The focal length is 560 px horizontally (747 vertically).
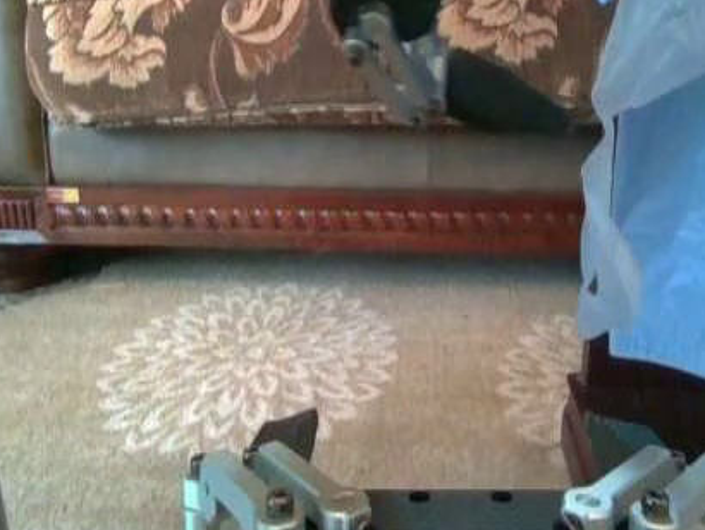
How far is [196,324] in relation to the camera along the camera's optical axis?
0.980 meters

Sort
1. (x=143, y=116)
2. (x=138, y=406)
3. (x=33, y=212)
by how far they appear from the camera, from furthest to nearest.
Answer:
1. (x=33, y=212)
2. (x=143, y=116)
3. (x=138, y=406)

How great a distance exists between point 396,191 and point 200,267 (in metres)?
0.441

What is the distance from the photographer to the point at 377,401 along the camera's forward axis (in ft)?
2.542

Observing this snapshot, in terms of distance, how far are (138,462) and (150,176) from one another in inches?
17.27

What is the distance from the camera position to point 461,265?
111.3 cm

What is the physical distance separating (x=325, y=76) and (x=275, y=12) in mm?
103

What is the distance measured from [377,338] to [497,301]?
0.780ft

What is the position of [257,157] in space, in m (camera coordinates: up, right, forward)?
(0.139, -0.159, 0.981)

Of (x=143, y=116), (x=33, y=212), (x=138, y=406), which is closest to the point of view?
(x=138, y=406)

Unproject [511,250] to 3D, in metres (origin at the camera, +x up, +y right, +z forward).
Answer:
(0.020, 0.282, 0.957)

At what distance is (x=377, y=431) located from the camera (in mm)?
725

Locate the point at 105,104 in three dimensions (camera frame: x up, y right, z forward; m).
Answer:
(0.190, -0.381, 0.916)

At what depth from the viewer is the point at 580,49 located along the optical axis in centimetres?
80.0

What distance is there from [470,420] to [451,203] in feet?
1.069

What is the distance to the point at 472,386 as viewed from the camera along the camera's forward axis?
0.790 m

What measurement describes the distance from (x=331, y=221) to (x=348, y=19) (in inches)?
31.01

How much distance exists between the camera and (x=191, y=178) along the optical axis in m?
1.012

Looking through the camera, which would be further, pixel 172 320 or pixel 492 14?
pixel 172 320

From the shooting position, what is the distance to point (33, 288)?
1.132 metres

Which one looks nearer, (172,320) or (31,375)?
(31,375)

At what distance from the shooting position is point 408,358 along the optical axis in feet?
2.825

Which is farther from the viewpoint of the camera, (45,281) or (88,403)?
(45,281)
